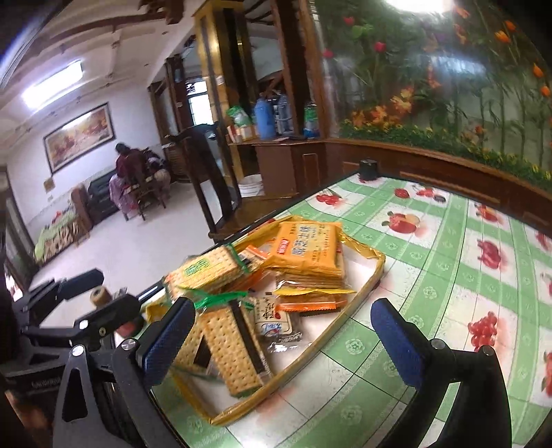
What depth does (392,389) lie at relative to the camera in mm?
150

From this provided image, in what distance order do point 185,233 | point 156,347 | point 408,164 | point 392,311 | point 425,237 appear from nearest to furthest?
point 156,347 → point 392,311 → point 425,237 → point 408,164 → point 185,233

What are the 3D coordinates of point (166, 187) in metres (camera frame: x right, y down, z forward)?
(-1.915, -0.819, 3.085)

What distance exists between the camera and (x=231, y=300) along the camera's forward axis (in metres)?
0.189

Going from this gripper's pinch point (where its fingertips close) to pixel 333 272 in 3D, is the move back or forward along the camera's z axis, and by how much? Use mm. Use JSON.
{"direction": "forward", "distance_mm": 68}

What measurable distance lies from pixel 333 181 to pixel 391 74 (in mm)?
951

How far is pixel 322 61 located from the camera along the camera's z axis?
1.053 m

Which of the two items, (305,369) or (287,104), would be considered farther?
(287,104)

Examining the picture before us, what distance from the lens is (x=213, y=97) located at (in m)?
1.815

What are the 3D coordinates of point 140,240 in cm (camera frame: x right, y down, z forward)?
(-168.2, 3.6, 214.0)

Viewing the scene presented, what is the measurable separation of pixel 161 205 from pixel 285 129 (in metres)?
2.405

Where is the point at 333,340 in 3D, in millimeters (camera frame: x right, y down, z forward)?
(59, 118, 217)

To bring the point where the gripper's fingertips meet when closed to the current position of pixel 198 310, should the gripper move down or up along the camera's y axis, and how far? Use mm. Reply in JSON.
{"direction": "down", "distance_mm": 32}

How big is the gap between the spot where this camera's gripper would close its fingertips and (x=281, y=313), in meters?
0.103

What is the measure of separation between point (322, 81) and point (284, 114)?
43.4 cm

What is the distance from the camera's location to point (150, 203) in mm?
2994

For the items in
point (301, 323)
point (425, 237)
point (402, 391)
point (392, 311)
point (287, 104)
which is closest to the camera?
point (392, 311)

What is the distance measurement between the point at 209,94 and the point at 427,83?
2.087m

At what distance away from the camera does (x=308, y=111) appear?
4.331ft

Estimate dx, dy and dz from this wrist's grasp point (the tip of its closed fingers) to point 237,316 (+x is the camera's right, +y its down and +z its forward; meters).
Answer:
(-0.042, 0.036, 0.054)

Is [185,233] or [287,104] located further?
[185,233]

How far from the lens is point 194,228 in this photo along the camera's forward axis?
210.3cm

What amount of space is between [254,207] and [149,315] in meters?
0.976

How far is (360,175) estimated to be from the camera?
0.599 metres

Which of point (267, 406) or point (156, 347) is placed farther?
point (267, 406)

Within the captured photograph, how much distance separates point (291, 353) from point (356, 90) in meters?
1.444

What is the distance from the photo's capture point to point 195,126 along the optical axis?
861 millimetres
